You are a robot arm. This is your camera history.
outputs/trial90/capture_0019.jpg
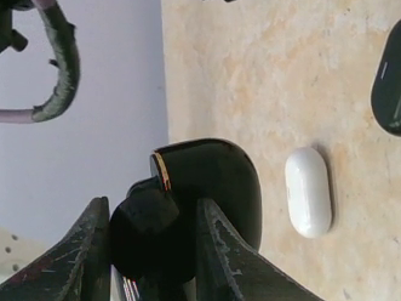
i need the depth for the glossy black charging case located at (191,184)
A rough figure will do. 15 centimeters
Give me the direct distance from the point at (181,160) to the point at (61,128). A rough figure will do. 79 centimeters
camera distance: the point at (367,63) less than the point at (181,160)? No
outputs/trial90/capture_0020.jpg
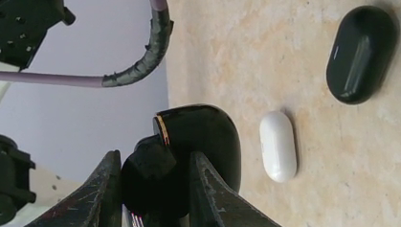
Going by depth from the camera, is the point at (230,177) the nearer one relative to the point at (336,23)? Yes
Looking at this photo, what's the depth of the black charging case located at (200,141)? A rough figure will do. 15 centimeters
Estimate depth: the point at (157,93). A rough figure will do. 94 centimeters
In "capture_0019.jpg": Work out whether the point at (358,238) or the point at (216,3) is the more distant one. The point at (216,3)
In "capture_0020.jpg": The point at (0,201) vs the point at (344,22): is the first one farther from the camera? Yes
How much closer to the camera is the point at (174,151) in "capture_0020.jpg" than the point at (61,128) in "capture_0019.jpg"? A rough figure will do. 75 centimeters
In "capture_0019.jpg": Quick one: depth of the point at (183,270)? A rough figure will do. 14 centimeters
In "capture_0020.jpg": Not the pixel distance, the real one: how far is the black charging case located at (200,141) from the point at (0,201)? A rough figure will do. 37 centimeters
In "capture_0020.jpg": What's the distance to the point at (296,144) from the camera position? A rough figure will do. 40 centimeters
